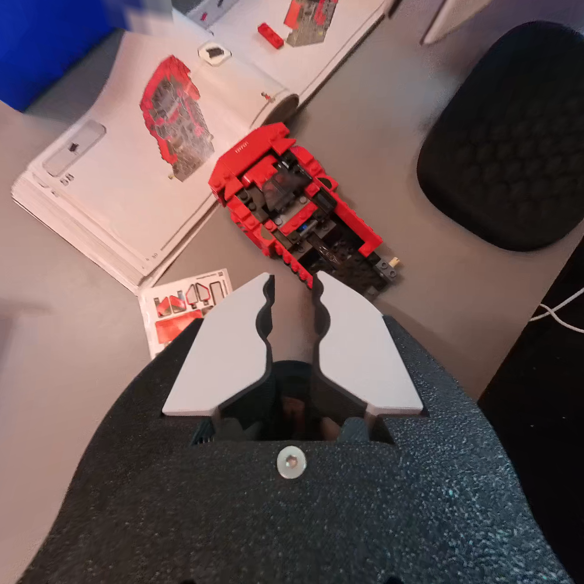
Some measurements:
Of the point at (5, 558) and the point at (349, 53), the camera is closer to the point at (5, 558).
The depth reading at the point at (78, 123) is 192 millimeters.
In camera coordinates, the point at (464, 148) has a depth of 178 millimeters.
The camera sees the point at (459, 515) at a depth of 43 millimeters.
